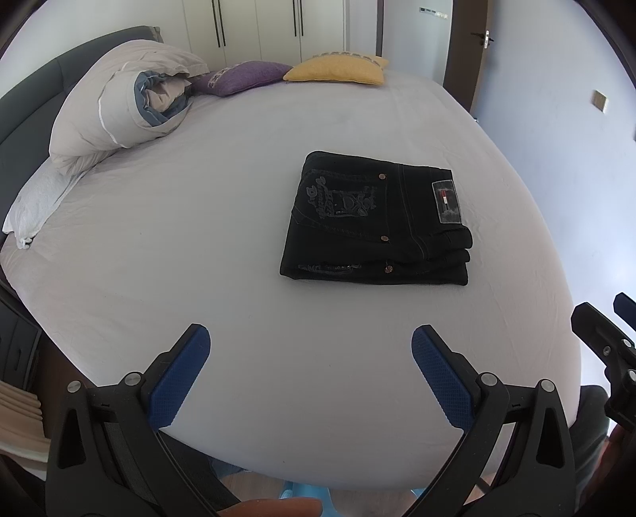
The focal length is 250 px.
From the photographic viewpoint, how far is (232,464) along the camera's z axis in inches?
8.22

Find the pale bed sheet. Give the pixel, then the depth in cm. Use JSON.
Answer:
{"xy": [223, 247], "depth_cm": 40.5}

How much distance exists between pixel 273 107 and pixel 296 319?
834 millimetres

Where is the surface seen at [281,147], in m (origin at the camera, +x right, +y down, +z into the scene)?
(-0.080, -0.300, 0.596)

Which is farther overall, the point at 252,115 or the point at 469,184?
the point at 252,115

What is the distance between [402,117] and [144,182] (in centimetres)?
85.9

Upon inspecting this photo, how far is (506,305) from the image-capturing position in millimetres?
296

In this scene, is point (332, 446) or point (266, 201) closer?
point (332, 446)

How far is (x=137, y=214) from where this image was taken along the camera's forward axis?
1.616ft

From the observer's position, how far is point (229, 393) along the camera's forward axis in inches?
10.44

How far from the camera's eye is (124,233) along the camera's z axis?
46.0 centimetres

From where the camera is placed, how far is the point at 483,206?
16.73 inches

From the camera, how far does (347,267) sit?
343mm

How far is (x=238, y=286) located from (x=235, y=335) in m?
0.08

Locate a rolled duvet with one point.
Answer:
[119, 107]

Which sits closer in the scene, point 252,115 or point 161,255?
point 161,255

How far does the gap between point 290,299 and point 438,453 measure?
292 millimetres

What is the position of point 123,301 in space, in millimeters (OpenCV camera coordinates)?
(-347, 74, 350)

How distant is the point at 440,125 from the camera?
67.1 cm
